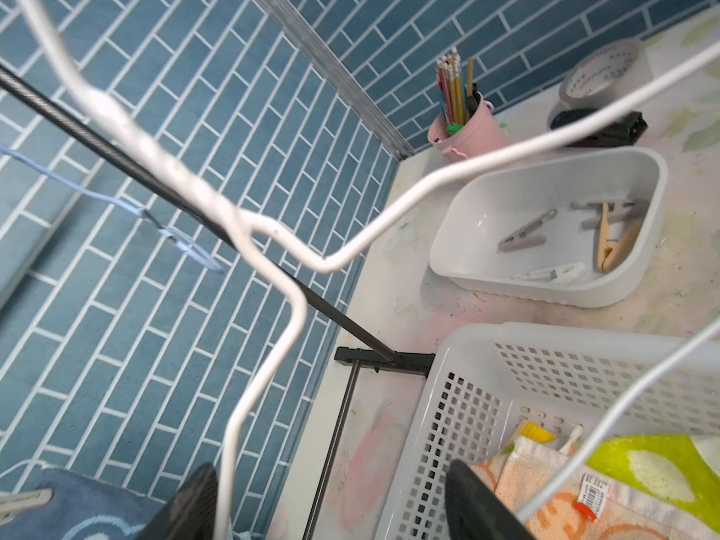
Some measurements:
- fingers to the white tray located at (593,291) forward along the approach axis: 21.0 cm
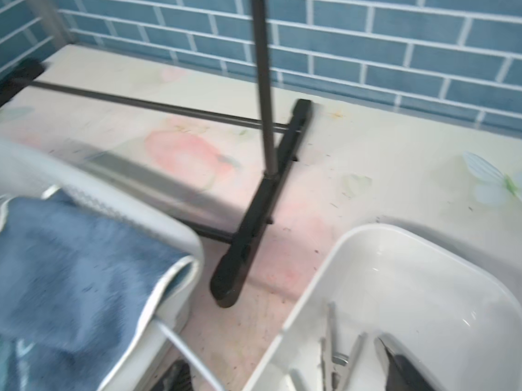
- fingers to the small white bin located at (409,236) forward along the approach axis: 18.7 cm
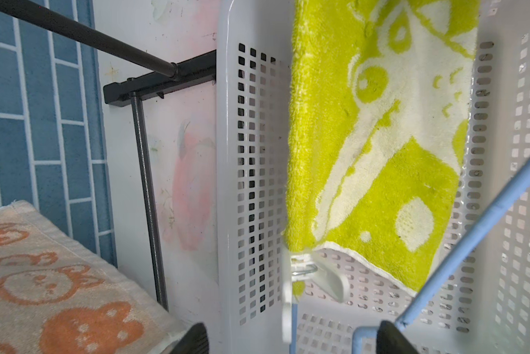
- fingers to the yellow-green towel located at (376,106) forward along the approach axis: 14.9 cm
